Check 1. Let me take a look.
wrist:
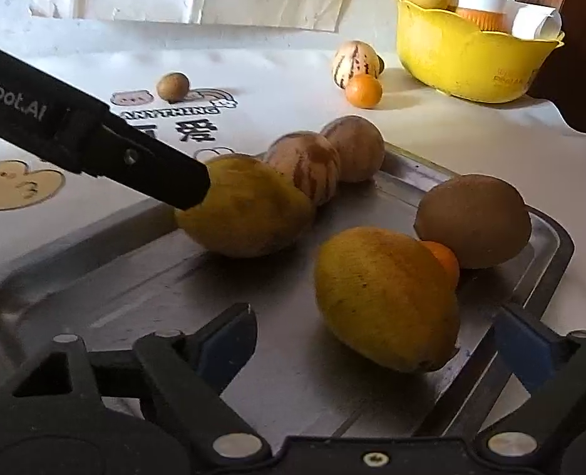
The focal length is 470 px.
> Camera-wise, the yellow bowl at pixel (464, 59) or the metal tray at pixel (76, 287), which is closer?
the metal tray
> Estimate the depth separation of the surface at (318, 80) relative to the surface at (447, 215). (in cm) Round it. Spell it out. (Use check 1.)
twenty-three centimetres
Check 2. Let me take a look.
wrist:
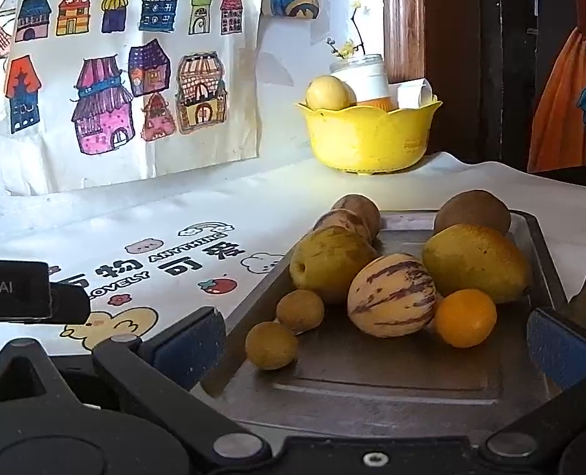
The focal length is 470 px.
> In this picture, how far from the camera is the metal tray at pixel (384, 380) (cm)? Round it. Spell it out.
twenty-three centimetres
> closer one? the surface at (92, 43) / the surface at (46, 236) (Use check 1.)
the surface at (46, 236)
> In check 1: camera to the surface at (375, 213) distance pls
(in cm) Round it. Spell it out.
twenty-nine centimetres
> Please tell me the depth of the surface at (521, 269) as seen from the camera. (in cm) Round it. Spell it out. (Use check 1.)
twenty-five centimetres
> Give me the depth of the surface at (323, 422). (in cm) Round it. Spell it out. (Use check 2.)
twenty-one centimetres
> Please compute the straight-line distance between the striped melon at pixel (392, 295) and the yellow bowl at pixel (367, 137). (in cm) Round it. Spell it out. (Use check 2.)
thirty-eight centimetres
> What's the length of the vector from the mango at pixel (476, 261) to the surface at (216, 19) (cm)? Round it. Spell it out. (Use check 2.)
forty-nine centimetres
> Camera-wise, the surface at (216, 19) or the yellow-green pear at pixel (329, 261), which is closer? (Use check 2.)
the yellow-green pear at pixel (329, 261)
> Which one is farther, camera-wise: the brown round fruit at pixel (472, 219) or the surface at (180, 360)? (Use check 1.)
the brown round fruit at pixel (472, 219)
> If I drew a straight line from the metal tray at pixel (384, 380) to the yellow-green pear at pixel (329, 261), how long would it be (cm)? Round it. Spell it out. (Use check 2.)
nine centimetres
